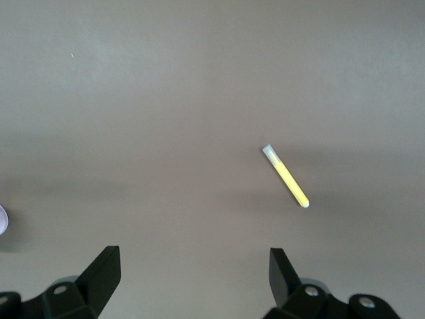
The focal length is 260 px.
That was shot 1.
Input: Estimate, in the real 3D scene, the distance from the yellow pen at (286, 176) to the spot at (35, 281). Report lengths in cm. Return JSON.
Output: {"answer_cm": 53.1}
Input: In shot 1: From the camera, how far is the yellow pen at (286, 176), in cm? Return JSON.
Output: {"answer_cm": 44.4}
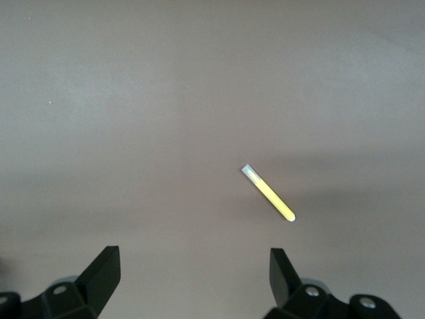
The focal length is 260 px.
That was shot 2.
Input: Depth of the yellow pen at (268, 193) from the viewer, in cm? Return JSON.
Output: {"answer_cm": 45.2}
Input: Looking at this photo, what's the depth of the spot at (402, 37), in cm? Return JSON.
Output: {"answer_cm": 41.9}
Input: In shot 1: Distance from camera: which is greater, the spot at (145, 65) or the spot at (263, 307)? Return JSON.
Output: {"answer": "spot at (263, 307)"}
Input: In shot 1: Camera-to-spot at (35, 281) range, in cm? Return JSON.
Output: {"answer_cm": 50.9}
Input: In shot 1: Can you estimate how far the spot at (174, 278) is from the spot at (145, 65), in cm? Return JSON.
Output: {"answer_cm": 39.8}
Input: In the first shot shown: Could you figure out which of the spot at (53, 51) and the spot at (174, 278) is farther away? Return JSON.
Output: {"answer": "spot at (174, 278)"}
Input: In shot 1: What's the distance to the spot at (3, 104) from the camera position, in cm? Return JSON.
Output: {"answer_cm": 42.9}
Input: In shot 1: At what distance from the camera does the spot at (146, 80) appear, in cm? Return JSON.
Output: {"answer_cm": 41.8}
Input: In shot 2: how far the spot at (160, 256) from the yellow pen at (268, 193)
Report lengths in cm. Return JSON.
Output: {"answer_cm": 23.3}
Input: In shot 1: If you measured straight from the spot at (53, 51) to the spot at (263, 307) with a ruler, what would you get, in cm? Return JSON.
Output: {"answer_cm": 60.4}
